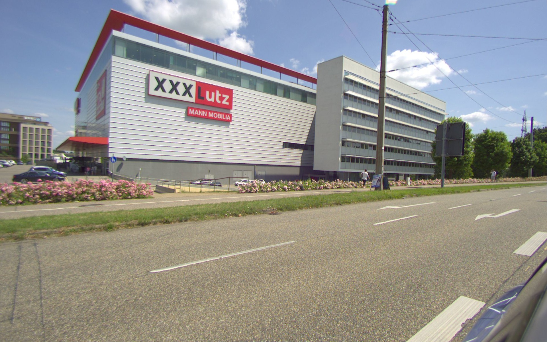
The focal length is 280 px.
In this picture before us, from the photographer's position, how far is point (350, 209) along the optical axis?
1100 centimetres

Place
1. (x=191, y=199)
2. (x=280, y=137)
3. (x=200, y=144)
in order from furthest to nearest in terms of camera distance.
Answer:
(x=280, y=137) → (x=200, y=144) → (x=191, y=199)

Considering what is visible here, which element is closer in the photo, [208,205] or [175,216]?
[175,216]

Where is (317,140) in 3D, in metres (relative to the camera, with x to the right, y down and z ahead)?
(11.31, -6.35, 67.35)

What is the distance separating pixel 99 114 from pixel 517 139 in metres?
77.3

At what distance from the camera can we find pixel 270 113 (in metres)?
71.2

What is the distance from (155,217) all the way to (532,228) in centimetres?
1001

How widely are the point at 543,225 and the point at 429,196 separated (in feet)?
30.7

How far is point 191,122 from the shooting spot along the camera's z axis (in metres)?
58.2

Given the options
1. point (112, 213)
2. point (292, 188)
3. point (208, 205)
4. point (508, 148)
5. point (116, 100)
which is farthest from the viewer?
point (116, 100)

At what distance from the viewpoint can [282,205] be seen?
10511 mm

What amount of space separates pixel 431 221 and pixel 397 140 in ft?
248

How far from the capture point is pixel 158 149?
54291 millimetres

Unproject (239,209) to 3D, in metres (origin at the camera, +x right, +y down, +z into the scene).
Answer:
(-1.01, 1.33, 9.41)

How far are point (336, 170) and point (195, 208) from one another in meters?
56.3

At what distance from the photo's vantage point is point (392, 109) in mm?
76008

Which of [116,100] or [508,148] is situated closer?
[508,148]

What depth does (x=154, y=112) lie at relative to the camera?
53715 mm

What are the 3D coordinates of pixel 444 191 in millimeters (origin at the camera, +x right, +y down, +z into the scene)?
(12233, 1591, 19875)

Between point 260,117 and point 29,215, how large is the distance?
2485 inches

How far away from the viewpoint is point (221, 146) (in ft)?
206

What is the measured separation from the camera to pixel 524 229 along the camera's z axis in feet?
23.9

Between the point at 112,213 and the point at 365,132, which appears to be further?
the point at 365,132
